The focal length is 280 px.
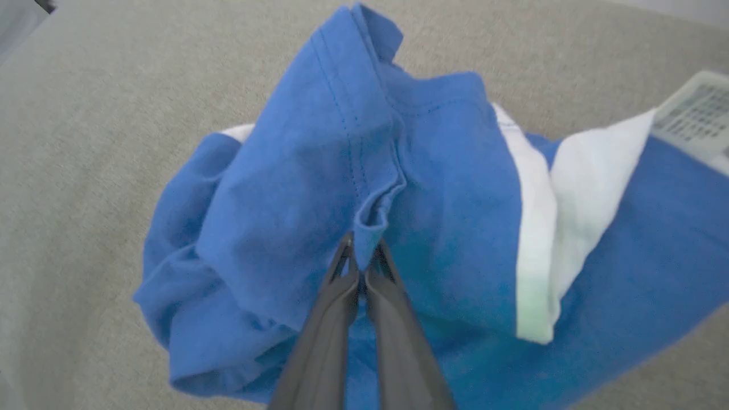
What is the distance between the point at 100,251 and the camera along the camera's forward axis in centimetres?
18.4

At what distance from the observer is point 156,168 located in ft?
0.657

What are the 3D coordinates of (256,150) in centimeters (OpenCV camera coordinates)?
(-4.1, -2.0, 10.8)

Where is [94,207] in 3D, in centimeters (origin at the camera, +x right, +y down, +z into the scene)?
(-19.4, 0.3, 19.7)

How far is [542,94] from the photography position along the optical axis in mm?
193

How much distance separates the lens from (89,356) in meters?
0.161

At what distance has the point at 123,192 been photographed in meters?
0.197

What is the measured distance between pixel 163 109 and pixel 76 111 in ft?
0.347

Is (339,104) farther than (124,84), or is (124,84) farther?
(124,84)

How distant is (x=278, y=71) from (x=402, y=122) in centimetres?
16.3

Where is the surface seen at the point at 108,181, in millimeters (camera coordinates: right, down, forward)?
(-189, -17, 204)

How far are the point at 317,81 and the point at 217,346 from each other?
109 mm

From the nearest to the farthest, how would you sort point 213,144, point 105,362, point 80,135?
point 213,144, point 105,362, point 80,135

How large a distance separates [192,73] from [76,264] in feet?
0.572

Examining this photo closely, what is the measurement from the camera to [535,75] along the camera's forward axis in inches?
7.99

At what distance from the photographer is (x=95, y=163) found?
214 mm

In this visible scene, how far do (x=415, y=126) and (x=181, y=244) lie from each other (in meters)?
0.116

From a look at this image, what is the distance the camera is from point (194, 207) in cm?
12.5

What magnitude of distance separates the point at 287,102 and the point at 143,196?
0.151 m

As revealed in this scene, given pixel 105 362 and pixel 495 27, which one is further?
pixel 495 27

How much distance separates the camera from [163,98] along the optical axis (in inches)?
9.24

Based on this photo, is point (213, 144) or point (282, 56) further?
point (282, 56)

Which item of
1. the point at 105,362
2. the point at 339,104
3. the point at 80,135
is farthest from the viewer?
the point at 80,135
